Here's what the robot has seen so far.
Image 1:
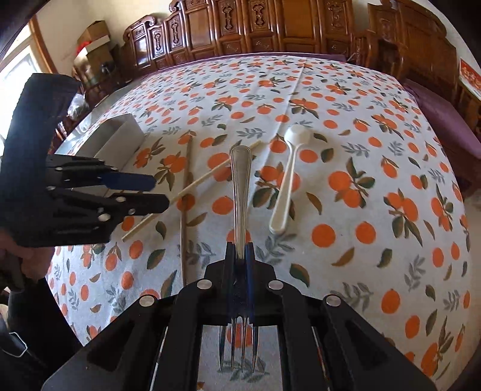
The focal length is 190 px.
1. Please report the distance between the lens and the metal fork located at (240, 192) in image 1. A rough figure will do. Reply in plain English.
The z-distance from the camera to the metal fork located at (240, 192) in image 1 is 14 centimetres.
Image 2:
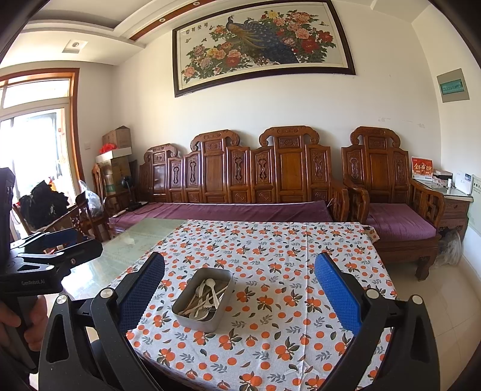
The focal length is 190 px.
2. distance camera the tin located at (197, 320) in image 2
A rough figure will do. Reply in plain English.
Measured from the camera, the tin located at (197, 320) in image 2 is 37 centimetres away.
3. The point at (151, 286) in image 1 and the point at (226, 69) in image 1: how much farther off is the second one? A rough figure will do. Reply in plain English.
The distance from the camera to the point at (226, 69) in image 1 minus the distance to the point at (151, 286) in image 1 comes out to 29 centimetres.
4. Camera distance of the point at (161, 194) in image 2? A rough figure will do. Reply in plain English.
The camera sees the point at (161, 194) in image 2 at a depth of 199 centimetres.
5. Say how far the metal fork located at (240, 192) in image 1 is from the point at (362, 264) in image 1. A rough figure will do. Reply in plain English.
Straight-line distance, the metal fork located at (240, 192) in image 1 to the point at (362, 264) in image 1: 12 centimetres.
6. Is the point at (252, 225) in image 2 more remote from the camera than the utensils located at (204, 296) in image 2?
yep
